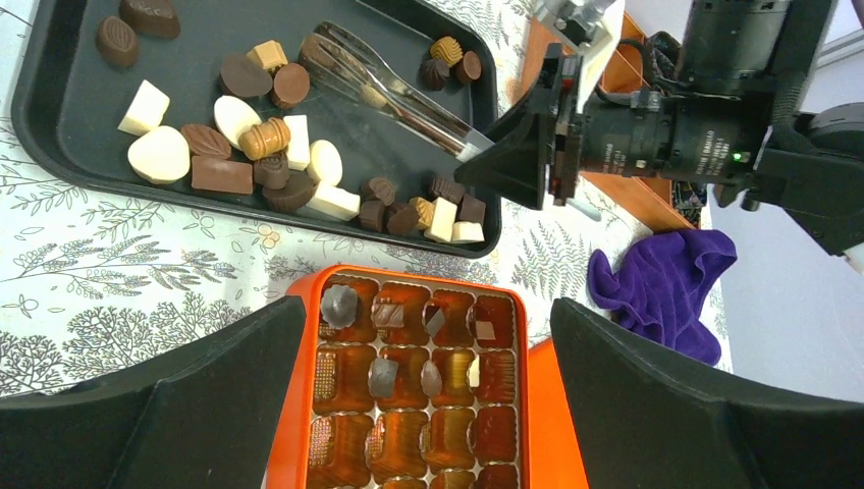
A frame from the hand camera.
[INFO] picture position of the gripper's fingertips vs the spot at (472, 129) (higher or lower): lower
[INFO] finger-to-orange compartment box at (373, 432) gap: 17.7 centimeters
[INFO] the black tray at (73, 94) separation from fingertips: 25.6 centimeters
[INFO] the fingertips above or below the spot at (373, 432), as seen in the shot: above
